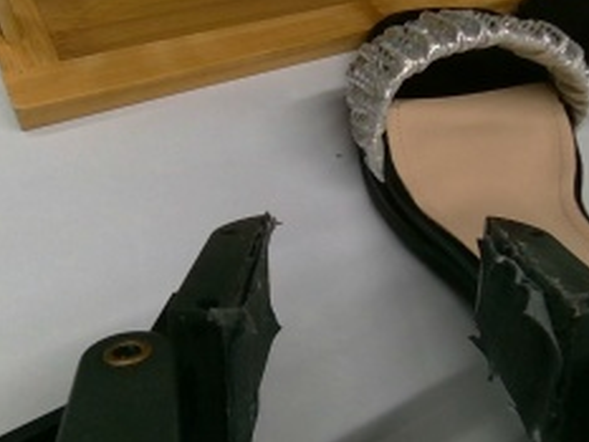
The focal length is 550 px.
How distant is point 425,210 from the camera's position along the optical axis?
0.178m

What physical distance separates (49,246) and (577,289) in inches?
6.03

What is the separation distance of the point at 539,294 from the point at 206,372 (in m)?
0.050

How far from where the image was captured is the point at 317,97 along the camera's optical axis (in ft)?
0.744

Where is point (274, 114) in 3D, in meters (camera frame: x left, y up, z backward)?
(0.007, 0.042, -0.218)

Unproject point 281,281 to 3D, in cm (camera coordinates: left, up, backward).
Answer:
(0.4, -1.9, -17.6)

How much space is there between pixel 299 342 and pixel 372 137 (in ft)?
0.240

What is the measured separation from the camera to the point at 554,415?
0.075m

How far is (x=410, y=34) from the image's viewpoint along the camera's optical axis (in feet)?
0.601

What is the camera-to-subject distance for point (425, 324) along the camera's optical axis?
17.2 cm

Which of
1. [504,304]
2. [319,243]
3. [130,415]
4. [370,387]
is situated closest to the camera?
[130,415]

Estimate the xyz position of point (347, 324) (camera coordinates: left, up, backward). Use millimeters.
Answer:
(-17, -32, -170)

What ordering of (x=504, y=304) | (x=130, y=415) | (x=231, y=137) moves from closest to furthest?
(x=130, y=415)
(x=504, y=304)
(x=231, y=137)

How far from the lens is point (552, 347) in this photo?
0.076 meters

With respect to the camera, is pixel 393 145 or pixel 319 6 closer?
pixel 393 145

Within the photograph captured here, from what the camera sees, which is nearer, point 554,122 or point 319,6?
point 554,122

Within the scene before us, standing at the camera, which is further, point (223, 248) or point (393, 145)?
point (393, 145)

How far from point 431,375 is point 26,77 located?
173 millimetres

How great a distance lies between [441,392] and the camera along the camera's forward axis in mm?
160

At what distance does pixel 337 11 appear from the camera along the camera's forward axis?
245 millimetres

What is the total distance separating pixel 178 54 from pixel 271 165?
59mm

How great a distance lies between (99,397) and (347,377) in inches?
4.16

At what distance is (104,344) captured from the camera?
74 millimetres
